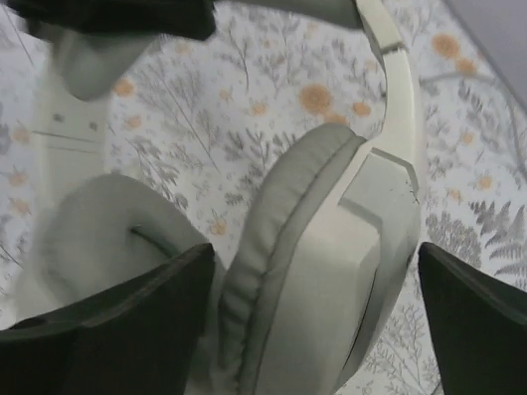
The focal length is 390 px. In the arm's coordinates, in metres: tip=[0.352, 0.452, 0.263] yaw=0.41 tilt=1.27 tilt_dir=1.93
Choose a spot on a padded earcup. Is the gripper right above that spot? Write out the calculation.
Padded earcup: pixel (305, 173)
Where the gripper would land: (314, 252)
Offset right in the picture ≈ -0.007 m
Offset up in the picture ≈ 0.018 m
Picture right, in the arm's axes = (cos(yaw), sin(yaw)) = (cos(0.41), sin(0.41)) = (0.917, 0.399)
Picture up, in the arm's axes = (-sin(yaw), cos(yaw)) = (-0.399, 0.917)
Move = offset right * picture right + offset up * picture up = -0.007 * (0.917, 0.399) + 0.018 * (-0.399, 0.917) = (-0.014, 0.014) m
New position = tip + move = (0.352, 0.452) + (-0.014, 0.014) = (0.338, 0.466) m
Distance to move = sqrt((-0.014)^2 + 0.014^2) = 0.01980 m
Lined up (within 0.02 m)? 0.01980 < 0.02, so yes
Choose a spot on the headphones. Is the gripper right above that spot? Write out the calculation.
Headphones: pixel (305, 295)
Where the gripper would land: (314, 252)
Offset right in the picture ≈ -0.005 m
Offset up in the picture ≈ -0.020 m
Picture right, in the arm's axes = (cos(yaw), sin(yaw)) = (cos(0.41), sin(0.41)) = (0.917, 0.399)
Picture up, in the arm's axes = (-sin(yaw), cos(yaw)) = (-0.399, 0.917)
Move = offset right * picture right + offset up * picture up = -0.005 * (0.917, 0.399) + (-0.020) * (-0.399, 0.917) = (0.003, -0.020) m
New position = tip + move = (0.352, 0.452) + (0.003, -0.020) = (0.355, 0.432) m
Distance to move = sqrt(0.003^2 + (-0.020)^2) = 0.02022 m
Lined up (within 0.02 m)? 0.02022 >= 0.02, so no
